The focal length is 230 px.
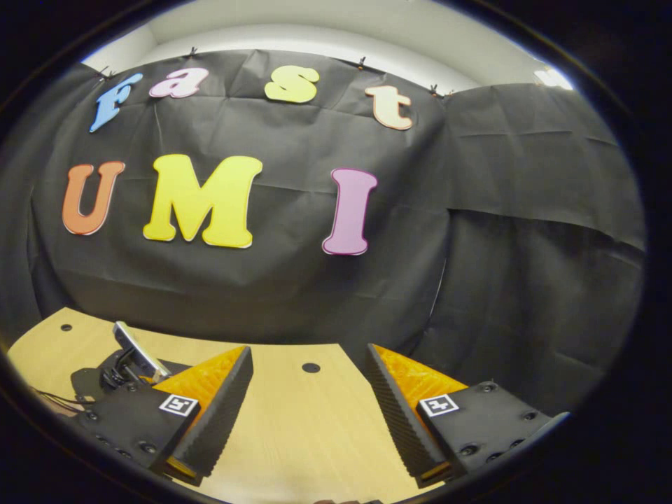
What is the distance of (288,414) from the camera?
0.340 meters

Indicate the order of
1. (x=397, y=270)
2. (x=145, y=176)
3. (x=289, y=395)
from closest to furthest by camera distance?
(x=289, y=395)
(x=145, y=176)
(x=397, y=270)

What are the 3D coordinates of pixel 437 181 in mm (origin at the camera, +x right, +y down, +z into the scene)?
(403, -308, 775)

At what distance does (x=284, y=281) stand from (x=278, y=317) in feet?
0.470

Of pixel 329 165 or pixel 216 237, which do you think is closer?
pixel 216 237

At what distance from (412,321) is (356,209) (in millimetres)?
544

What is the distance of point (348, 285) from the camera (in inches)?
29.02

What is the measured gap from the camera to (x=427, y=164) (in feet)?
2.489

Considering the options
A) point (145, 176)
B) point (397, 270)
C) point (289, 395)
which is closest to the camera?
point (289, 395)

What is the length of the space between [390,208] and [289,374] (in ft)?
2.142

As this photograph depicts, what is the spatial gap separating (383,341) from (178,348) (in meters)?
0.732

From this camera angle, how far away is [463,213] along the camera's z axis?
0.762 meters

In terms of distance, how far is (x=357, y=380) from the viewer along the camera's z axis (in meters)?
0.508

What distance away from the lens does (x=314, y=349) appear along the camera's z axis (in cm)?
66.2

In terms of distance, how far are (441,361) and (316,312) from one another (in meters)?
0.610

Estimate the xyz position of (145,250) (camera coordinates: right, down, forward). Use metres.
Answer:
(-0.564, -0.011, 0.492)

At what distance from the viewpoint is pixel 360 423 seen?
0.330 metres

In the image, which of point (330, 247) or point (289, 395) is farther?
point (330, 247)

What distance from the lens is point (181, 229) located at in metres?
0.528

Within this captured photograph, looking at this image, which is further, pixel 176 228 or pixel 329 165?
pixel 329 165

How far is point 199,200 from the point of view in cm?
53.6

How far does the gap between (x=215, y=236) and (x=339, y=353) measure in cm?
55.7

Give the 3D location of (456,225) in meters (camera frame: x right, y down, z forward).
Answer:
(0.475, -0.121, 0.791)
